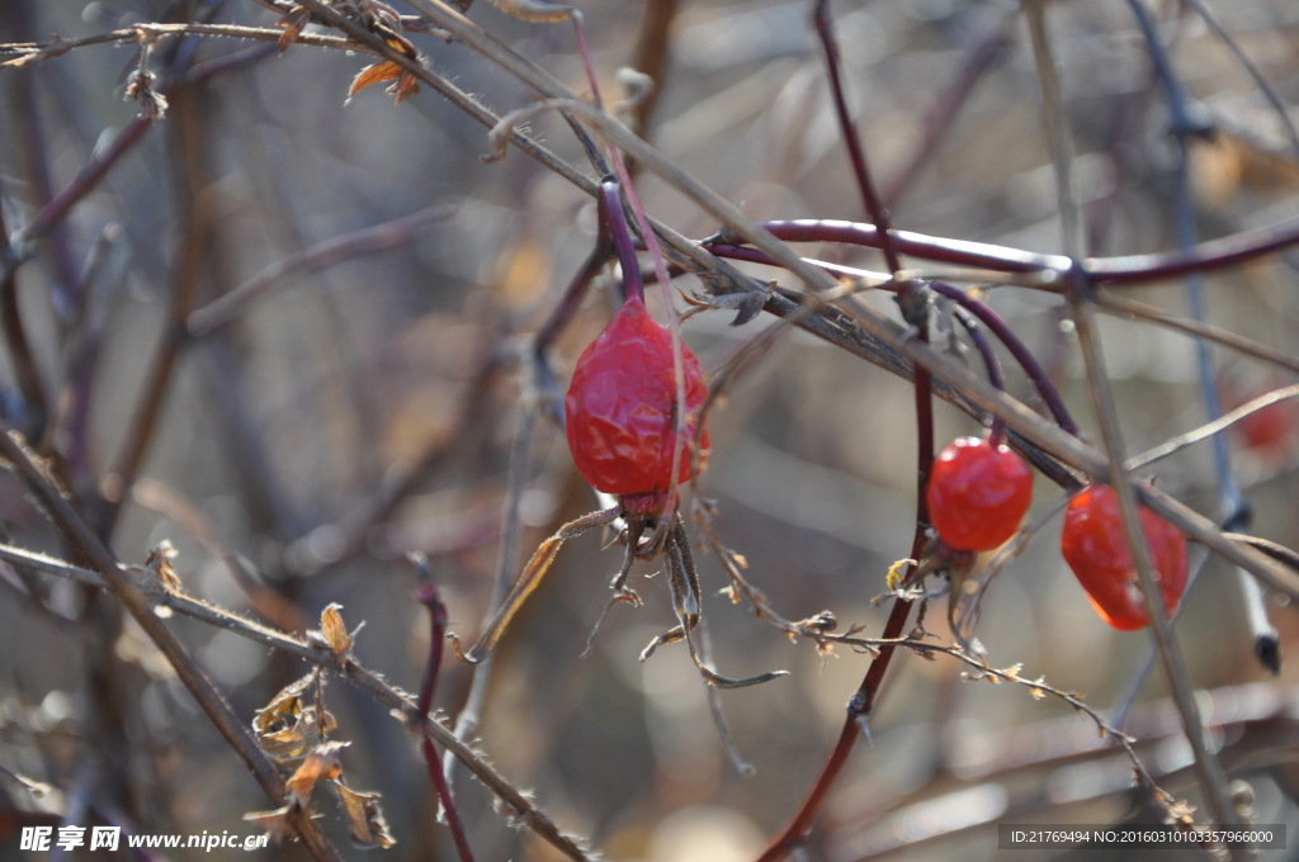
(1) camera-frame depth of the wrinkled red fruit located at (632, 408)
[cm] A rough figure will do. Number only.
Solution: 10
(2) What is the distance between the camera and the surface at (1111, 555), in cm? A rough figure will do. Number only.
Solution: 10
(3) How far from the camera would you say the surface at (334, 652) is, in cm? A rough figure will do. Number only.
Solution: 11
